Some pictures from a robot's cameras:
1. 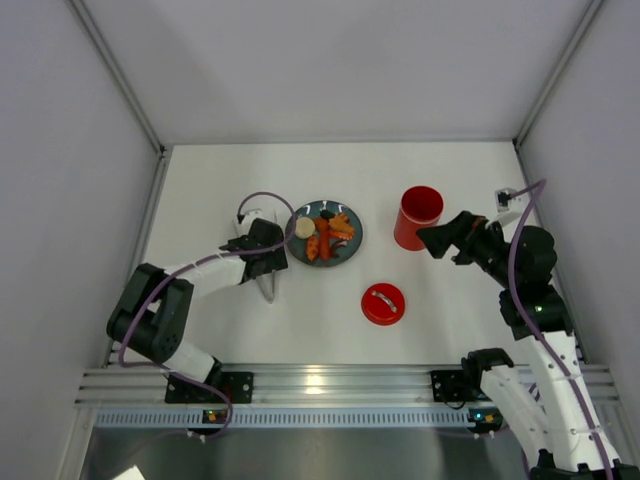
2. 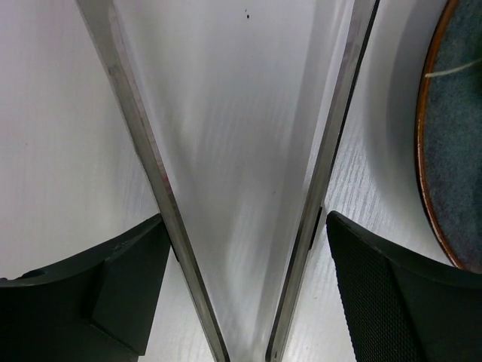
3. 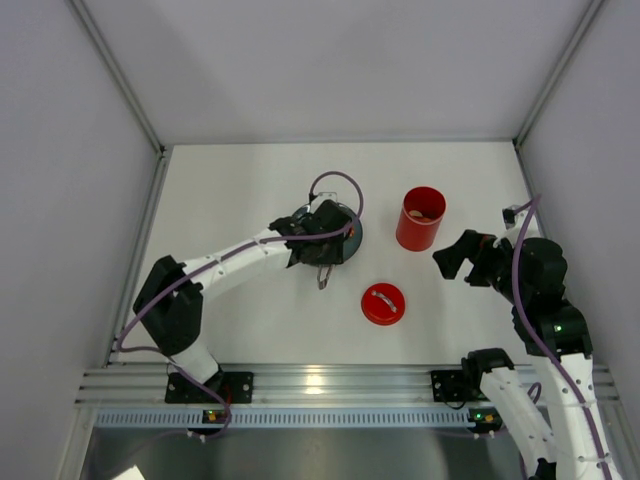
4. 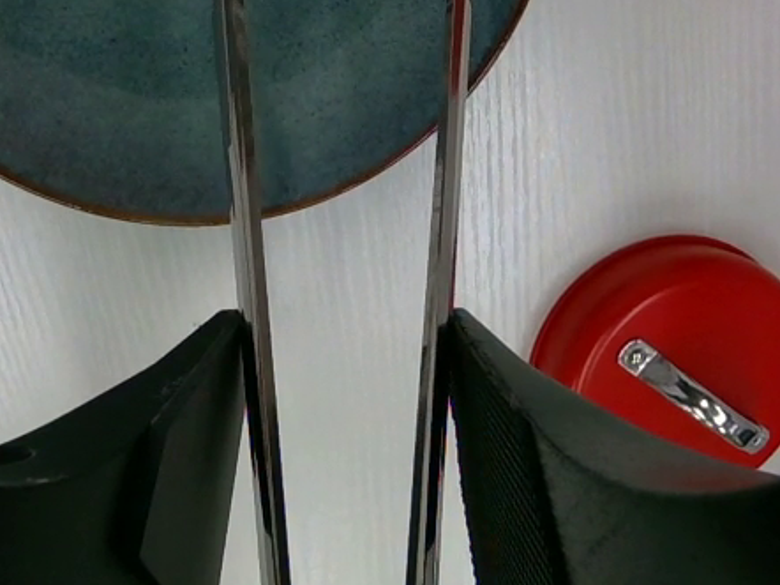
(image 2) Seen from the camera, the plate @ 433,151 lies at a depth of 4.9 in.
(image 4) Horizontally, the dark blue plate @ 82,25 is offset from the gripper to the left.
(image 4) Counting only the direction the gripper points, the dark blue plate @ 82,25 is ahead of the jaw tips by 3.8 in.
